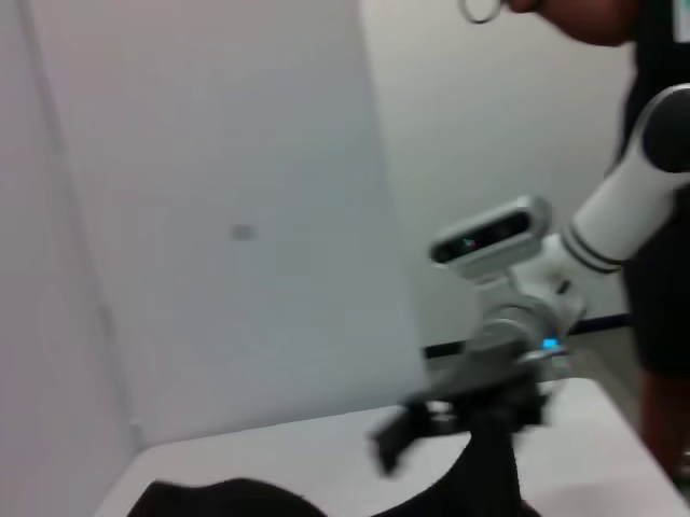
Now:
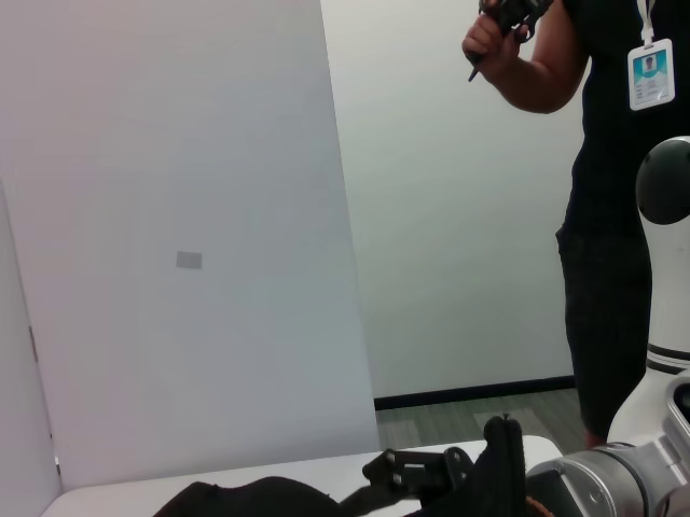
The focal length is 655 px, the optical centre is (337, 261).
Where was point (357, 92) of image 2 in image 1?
[397, 41]
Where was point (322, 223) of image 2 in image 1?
[364, 188]
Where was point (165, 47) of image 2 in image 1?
[202, 32]
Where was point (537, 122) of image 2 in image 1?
[586, 55]
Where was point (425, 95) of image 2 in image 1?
[467, 38]
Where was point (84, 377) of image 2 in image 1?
[157, 345]
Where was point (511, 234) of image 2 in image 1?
[564, 174]
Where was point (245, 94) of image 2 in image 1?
[281, 69]
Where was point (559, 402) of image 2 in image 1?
[621, 340]
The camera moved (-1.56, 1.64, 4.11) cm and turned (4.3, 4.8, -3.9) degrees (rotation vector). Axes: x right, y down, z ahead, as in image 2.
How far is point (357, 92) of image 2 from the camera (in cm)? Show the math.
Same point in image 1: (397, 41)
Lens distortion: small
Corrected for the turn = (397, 41) rotated by (-4.3, -4.8, 3.9) degrees = (354, 98)
Disparity in y = 98 − 92 = 6 px, too small to triangulate
Estimated depth ≈ 253.3 cm
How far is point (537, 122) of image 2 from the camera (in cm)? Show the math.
Same point in image 1: (586, 55)
Lens distortion: small
Corrected for the turn = (586, 55) rotated by (-4.3, -4.8, 3.9) degrees = (532, 127)
Disparity in x = 532 − 537 = -5 px, too small to triangulate
Estimated depth ≈ 258.8 cm
